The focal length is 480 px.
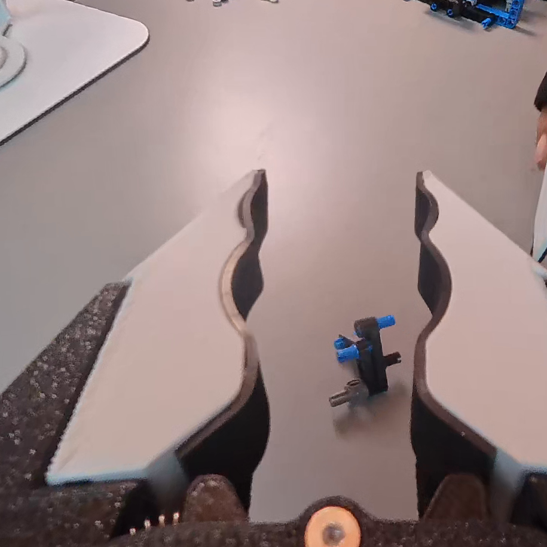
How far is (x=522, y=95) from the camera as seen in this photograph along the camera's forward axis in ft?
0.995

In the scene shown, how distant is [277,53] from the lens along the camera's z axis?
359 mm

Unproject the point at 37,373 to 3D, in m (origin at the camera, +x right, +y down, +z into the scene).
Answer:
(-0.035, 0.015, 0.084)

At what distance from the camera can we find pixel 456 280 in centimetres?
9.0

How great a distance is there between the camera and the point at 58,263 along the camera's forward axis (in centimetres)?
26.1

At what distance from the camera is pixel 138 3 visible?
1.376 ft

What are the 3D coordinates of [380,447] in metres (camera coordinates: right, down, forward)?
(0.044, 0.067, 0.190)

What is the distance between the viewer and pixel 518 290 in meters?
0.086

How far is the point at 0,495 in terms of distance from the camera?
0.068m

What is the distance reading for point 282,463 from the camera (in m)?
0.193

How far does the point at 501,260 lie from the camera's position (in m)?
0.092
